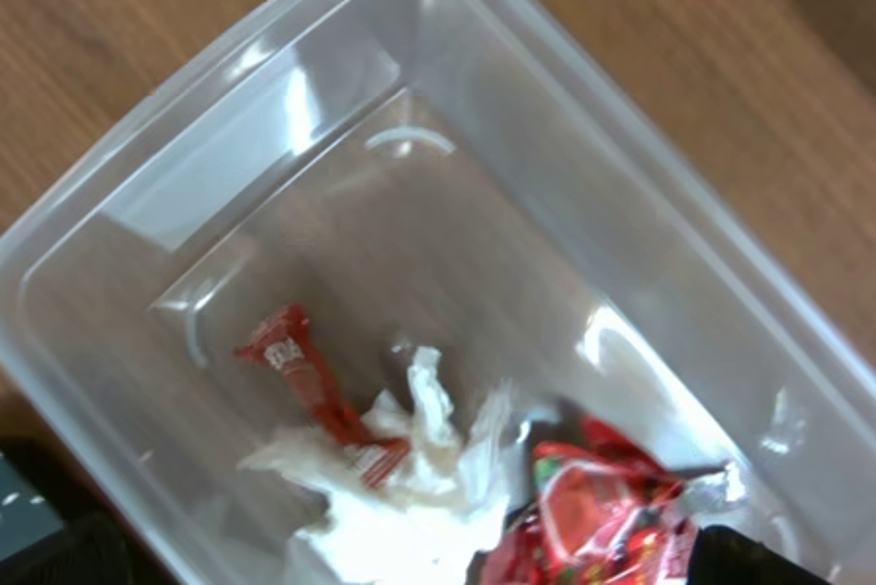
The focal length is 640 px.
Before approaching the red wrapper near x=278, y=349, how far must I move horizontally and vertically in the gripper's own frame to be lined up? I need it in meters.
left 0.057 meters, down 0.060 meters
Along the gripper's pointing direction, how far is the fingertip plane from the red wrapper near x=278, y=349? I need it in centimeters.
roughly 17.4 centimeters
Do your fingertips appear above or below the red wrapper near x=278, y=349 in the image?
below
